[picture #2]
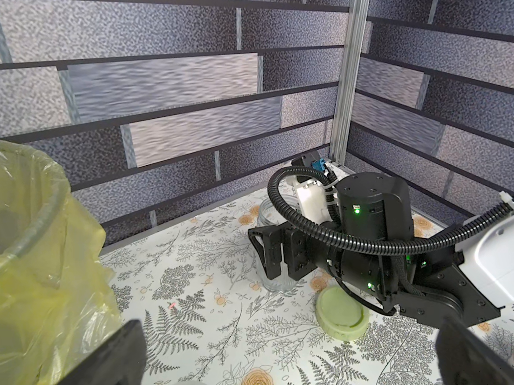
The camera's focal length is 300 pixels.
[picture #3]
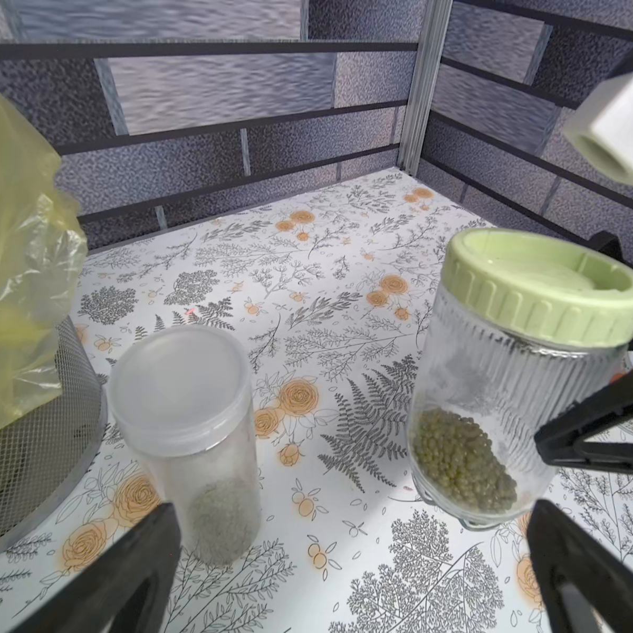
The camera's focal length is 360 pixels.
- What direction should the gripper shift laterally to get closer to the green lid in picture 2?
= right
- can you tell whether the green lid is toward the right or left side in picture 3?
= right
